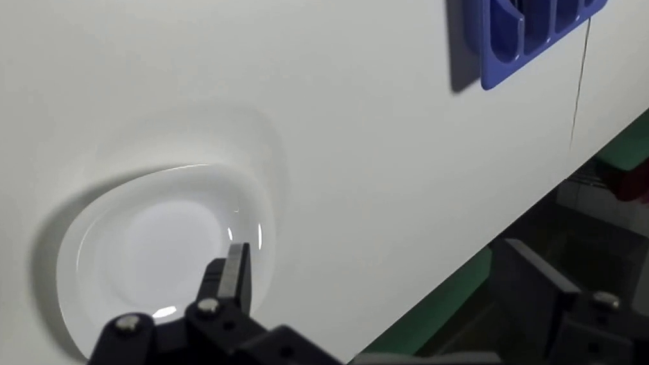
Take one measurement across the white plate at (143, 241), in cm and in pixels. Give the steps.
Physical size: about 20.4 cm
Edges: (57, 283), (273, 221)
Size in pixels = sqrt((273 - 57)^2 + (283 - 221)^2) = 225 px
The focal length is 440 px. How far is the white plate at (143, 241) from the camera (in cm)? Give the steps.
Distance from the camera = focal length * physical size / size in pixels = 440 * 20.4 / 225 = 39.9 cm
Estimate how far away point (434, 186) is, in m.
0.658
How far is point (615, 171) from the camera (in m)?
1.763
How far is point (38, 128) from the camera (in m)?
0.336
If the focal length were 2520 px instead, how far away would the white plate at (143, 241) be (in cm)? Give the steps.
Distance from the camera = focal length * physical size / size in pixels = 2520 * 20.4 / 225 = 228.5 cm
